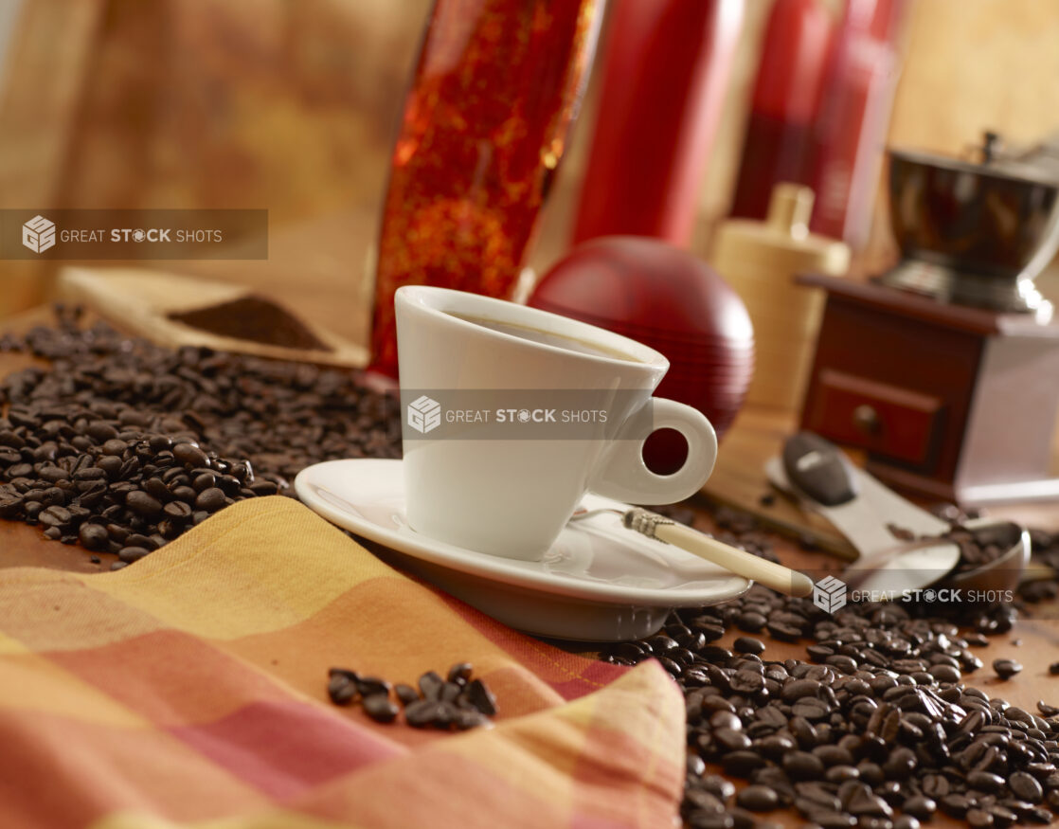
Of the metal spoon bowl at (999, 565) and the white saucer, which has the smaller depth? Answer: the white saucer
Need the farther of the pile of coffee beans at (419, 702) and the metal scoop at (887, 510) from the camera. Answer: the metal scoop
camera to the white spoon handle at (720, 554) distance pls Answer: 553 mm
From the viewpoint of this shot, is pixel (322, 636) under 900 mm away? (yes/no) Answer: yes
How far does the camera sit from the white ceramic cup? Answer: 542 mm
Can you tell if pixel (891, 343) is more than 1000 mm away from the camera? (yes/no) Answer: no
